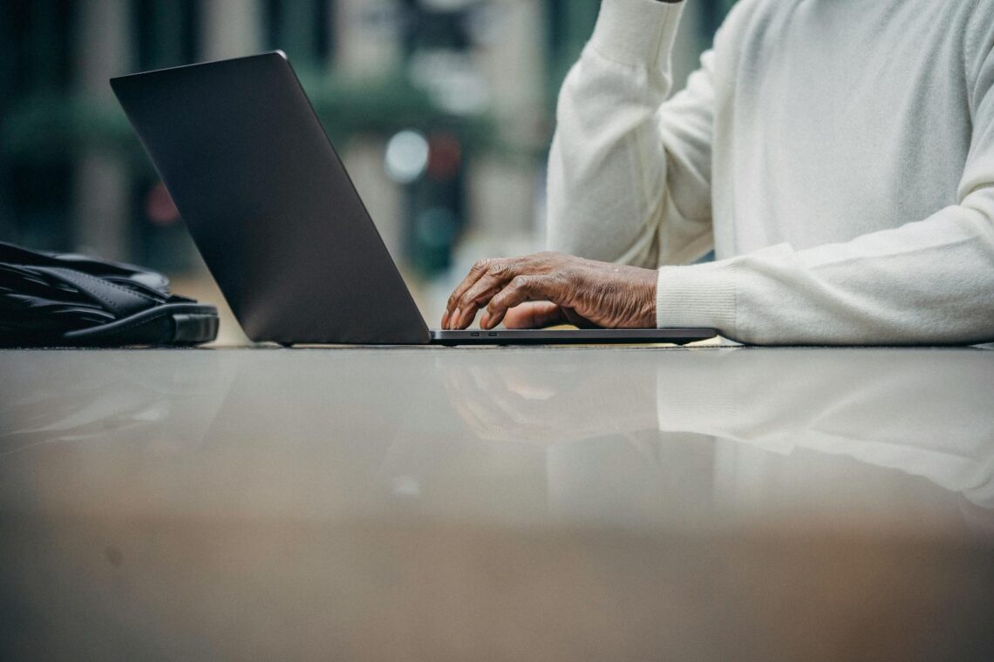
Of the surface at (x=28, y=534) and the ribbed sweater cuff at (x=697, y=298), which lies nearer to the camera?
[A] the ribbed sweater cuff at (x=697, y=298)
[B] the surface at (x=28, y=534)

B

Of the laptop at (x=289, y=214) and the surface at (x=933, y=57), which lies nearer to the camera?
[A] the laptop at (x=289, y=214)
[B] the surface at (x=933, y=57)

A

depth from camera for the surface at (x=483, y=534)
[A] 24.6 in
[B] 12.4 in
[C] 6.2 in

B

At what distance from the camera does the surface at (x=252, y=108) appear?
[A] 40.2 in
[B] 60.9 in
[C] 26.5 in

C

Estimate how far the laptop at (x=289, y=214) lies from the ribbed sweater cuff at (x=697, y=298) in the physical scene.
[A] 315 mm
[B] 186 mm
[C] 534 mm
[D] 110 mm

A

